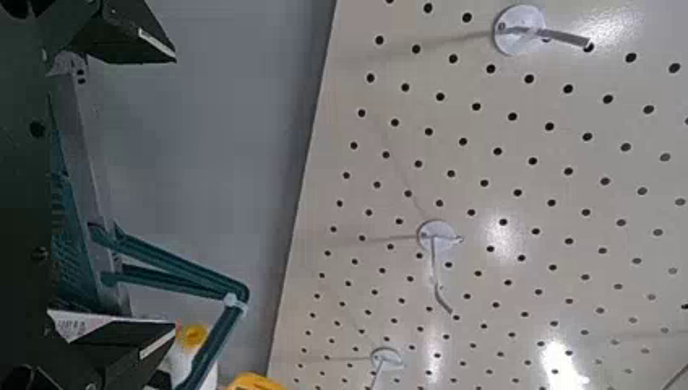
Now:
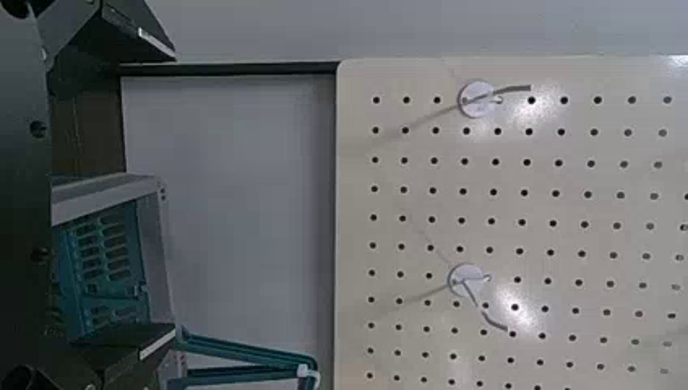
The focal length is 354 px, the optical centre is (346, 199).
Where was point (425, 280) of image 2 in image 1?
[394, 225]
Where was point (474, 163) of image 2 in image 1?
[488, 111]
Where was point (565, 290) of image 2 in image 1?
[537, 269]
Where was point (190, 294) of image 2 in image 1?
[153, 176]
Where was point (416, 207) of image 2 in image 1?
[404, 146]
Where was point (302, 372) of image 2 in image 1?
[229, 301]
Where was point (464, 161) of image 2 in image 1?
[477, 106]
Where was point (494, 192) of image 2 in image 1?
[498, 151]
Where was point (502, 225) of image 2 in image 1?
[494, 189]
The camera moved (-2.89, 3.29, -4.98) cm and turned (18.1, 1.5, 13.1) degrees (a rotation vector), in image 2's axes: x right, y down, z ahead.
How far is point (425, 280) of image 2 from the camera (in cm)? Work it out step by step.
Match in image 1: (394, 225)
Lens distortion: small
With the camera's turn undone = (394, 225) rotated by (-18.1, -1.5, -13.1) degrees = (406, 331)
Shift in y = 331 - 280 = 51 px
Pixels from centre = 331 - 199 = 132 px
Depth = (focal length * move down - pixels from centre * move ahead) / shift = (354 * 3.29 - 132 * (-4.98)) / 51 = (1164.66 - (-657.36)) / 51 = 1822.02 / 51 = 35.7 cm
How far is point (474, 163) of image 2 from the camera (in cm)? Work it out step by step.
Match in image 1: (488, 111)
Lens distortion: small
With the camera's turn undone = (488, 111) rotated by (-18.1, -1.5, -13.1) degrees = (462, 197)
Shift in y = 197 - 163 = 34 px
Pixels from centre = 197 - 199 = -2 px
Depth = (focal length * move down - pixels from centre * move ahead) / shift = (354 * 3.29 - (-2) * (-4.98)) / 34 = (1164.66 - 9.96) / 34 = 1154.7 / 34 = 34.0 cm
